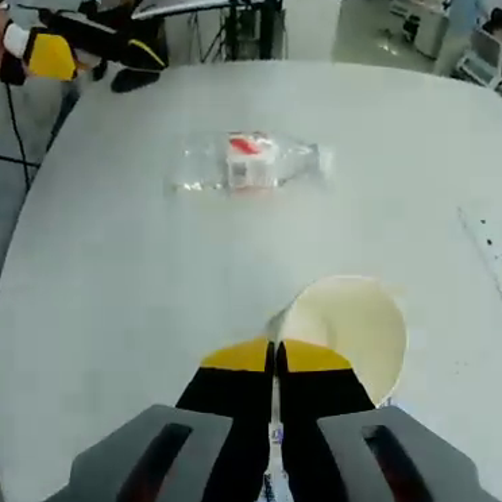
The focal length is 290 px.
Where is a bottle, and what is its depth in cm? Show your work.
Location: (234, 162)
Edges: (251, 132), (251, 190)
Size in the image = 190 - 132 = 58 px
Real size: about 6.1 cm
Distance from the camera = focal length * real size / size in the image = 290 * 6.1 / 58 = 30.5 cm
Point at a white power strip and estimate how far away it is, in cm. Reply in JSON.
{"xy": [477, 223], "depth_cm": 30.6}
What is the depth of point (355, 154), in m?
0.370
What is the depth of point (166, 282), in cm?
23.9
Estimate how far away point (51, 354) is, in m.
0.176
